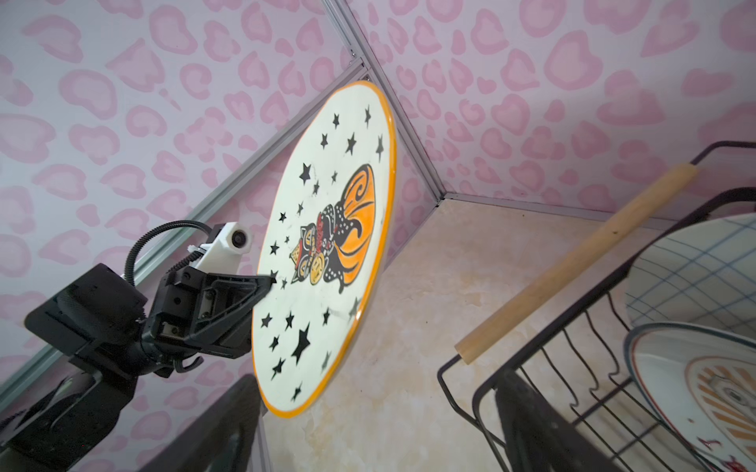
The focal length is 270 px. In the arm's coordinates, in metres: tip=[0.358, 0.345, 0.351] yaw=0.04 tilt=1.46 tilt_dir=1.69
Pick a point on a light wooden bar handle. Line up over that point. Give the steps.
Light wooden bar handle: pixel (655, 197)
Going straight down, the gripper lands: below the picture
Offset right in the picture ≈ 0.192 m
Offset up in the picture ≈ 0.150 m
Picture right, in the arm's axes = (cos(yaw), sin(yaw)) = (cos(0.04), sin(0.04)) = (0.999, 0.040)
Picture up, in the arm's axes = (-sin(yaw), cos(yaw)) = (-0.040, 0.999)
Move = offset right · picture right + offset up · picture up = 0.192 · (0.999, 0.040) + 0.150 · (-0.040, 0.999) = (0.186, 0.158) m
New position = tip + move = (0.358, 0.345) + (0.186, 0.158) = (0.544, 0.503) m
Distance to move = √(0.186² + 0.158²) = 0.244 m
Lined up before the move (within 0.02 m)? 0.244 ≥ 0.02, so no
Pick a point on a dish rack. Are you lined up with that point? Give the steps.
Dish rack: pixel (604, 418)
Going straight down, the gripper lands: below the picture
Offset right in the picture ≈ 0.082 m
Offset up in the picture ≈ 0.086 m
Picture right, in the arm's axes = (cos(yaw), sin(yaw)) = (cos(0.04), sin(0.04)) = (0.999, 0.040)
Picture up, in the arm's axes = (-sin(yaw), cos(yaw)) = (-0.040, 0.999)
Move = offset right · picture right + offset up · picture up = 0.082 · (0.999, 0.040) + 0.086 · (-0.040, 0.999) = (0.078, 0.089) m
New position = tip + move = (0.358, 0.345) + (0.078, 0.089) = (0.436, 0.434) m
Distance to move = √(0.078² + 0.089²) = 0.118 m
Lined up (within 0.02 m)? 0.118 ≥ 0.02, so no
